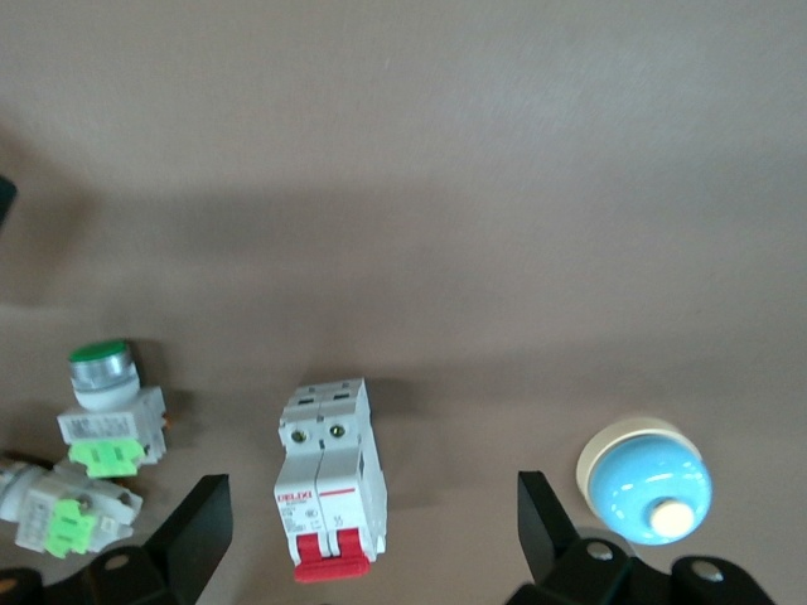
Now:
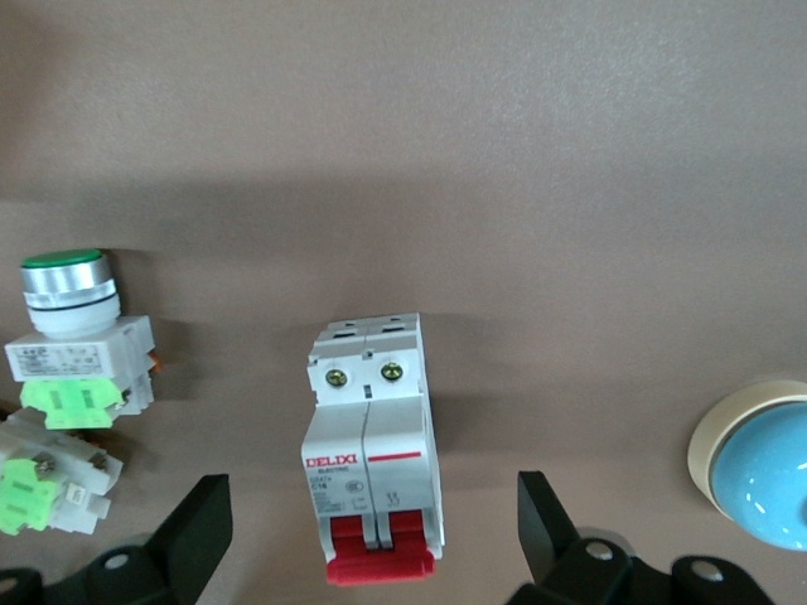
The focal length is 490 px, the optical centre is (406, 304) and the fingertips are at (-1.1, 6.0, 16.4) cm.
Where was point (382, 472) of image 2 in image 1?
[330, 503]
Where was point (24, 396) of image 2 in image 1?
[71, 453]
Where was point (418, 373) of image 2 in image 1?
[357, 430]
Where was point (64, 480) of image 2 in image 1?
[99, 514]
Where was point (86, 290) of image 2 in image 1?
[116, 375]
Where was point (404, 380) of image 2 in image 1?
[346, 435]
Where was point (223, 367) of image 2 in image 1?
[218, 423]
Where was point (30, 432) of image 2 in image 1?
[74, 479]
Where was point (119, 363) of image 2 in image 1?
[141, 426]
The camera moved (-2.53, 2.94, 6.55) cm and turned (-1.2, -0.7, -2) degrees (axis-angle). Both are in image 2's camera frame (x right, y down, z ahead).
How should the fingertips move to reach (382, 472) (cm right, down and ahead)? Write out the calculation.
Same point in image 1: (330, 503)
Lens distortion: small
With the camera's turn undone = (330, 503) rotated by (1.2, 0.7, 2) degrees = (330, 488)
Shift in x = 330 − 382 = -52 px
Pixels from centre = 330 − 406 = -76 px
Depth = (focal length × move right − pixels from centre × move ahead) / shift = (490 × (-2.53) − (-76) × 6.55) / (-52) = (-1239.7 − (-497.8)) / (-52) = -741.9 / (-52) = 14.3 cm
Right of the camera = (x − centre x) × depth / focal length = (382 − 406) × 14.3 / 490 = -0.7 cm
Down from the camera = (y − centre y) × depth / focal length = (472 − 304) × 14.3 / 490 = 4.9 cm
Offset = (right, down, depth) − fingertips = (-0.7, 4.9, 14.3) − (-1.1, 6.0, 16.4) = (0.4, -1.1, -2.1) cm
Between the fingers? maybe
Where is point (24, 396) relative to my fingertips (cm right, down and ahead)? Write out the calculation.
Same point in image 1: (71, 453)
Lens distortion: small
With the camera's turn undone = (71, 453) rotated by (1.2, 0.7, 2) degrees = (77, 429)
Shift in x = 77 − 24 = 53 px
Pixels from centre = 77 − 406 = -329 px
Depth = (focal length × move right − pixels from centre × move ahead) / shift = (490 × (-2.53) − (-329) × 6.55) / 53 = (-1239.7 − (-2154.95)) / 53 = 915.25 / 53 = 17.3 cm
Right of the camera ≈ -13.7 cm
Down from the camera ≈ 3.3 cm
Offset = (right, down, depth) − fingertips = (-13.7, 3.3, 17.3) − (-1.1, 6.0, 16.4) = (-12.6, -2.7, 0.9) cm
Between the fingers? no
